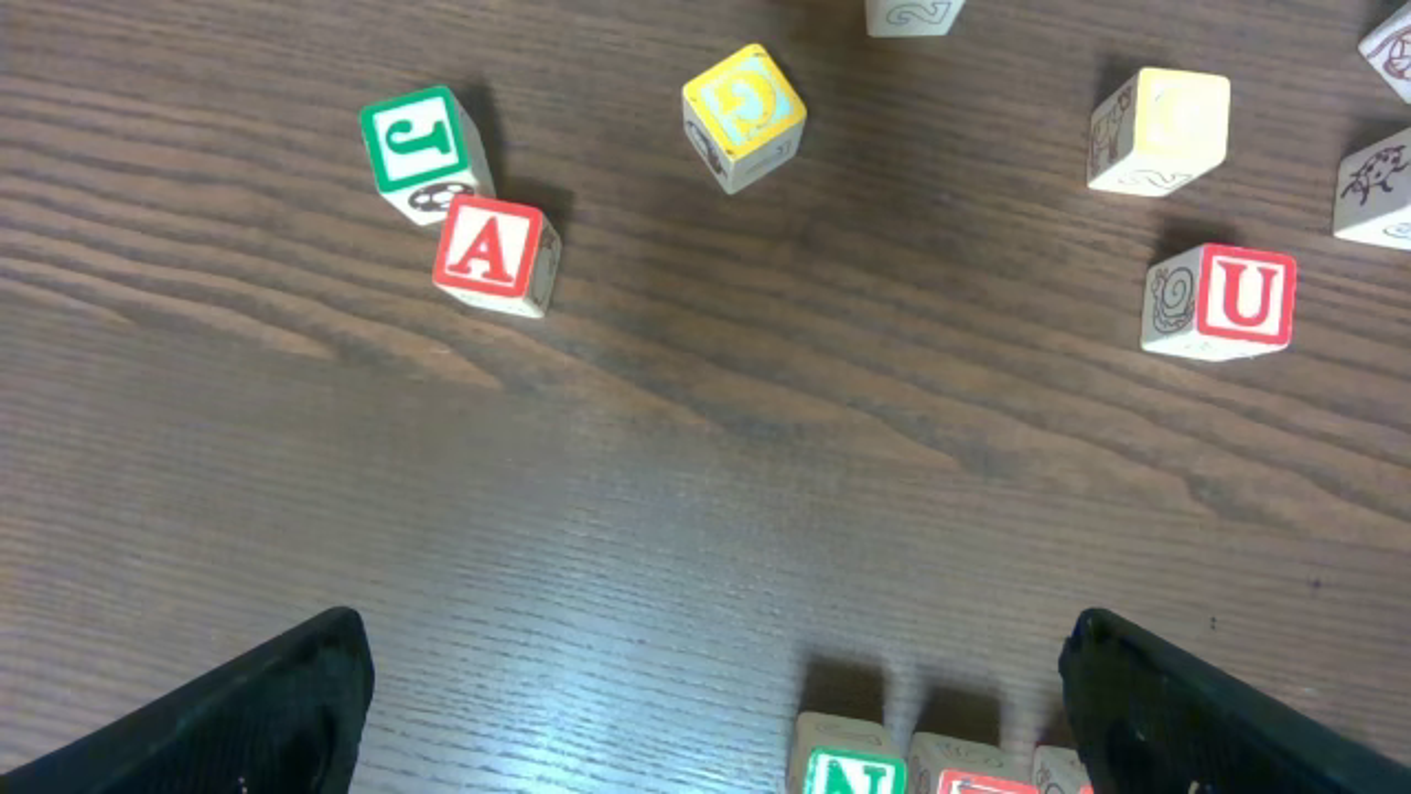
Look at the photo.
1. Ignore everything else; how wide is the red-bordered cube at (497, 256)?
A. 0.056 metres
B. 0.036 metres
B
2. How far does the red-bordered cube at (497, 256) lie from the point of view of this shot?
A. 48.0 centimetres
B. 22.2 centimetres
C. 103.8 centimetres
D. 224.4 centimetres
B
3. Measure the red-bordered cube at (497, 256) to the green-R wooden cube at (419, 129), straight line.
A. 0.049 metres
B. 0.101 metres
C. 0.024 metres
A
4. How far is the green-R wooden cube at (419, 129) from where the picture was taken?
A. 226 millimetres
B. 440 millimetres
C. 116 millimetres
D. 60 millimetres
A
